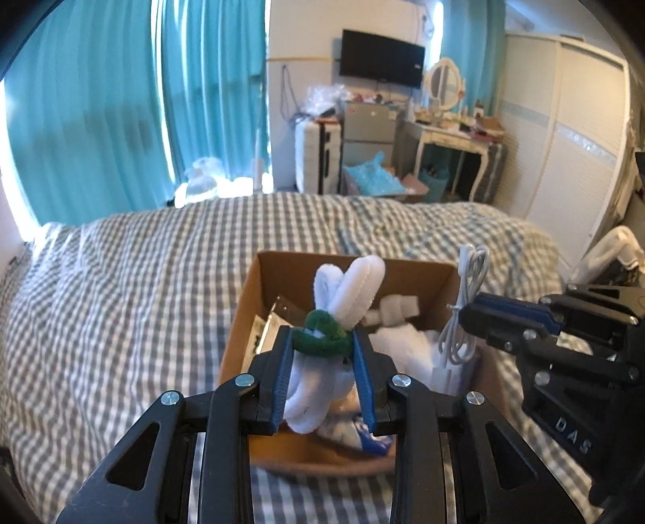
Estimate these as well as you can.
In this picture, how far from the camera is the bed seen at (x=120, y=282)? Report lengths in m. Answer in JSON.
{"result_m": 0.322}
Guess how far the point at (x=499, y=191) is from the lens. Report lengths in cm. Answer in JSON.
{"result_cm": 190.6}
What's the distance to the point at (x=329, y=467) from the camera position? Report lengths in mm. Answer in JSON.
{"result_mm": 113}
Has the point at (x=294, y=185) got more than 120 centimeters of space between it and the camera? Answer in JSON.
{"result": true}
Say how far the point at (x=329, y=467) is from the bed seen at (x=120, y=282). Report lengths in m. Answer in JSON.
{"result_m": 0.412}
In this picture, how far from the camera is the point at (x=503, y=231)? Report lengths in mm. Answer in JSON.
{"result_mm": 329}
